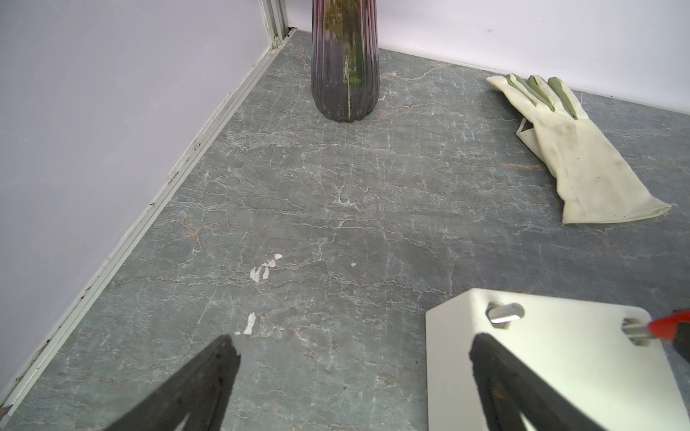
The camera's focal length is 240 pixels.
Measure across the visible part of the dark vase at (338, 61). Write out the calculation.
True span ≈ 8.9 cm
Opposite edges: (312, 61), (378, 61)
Apparent span = 378 − 312 = 66 px
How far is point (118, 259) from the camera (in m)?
0.276
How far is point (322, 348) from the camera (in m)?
0.237
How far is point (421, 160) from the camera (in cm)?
33.7
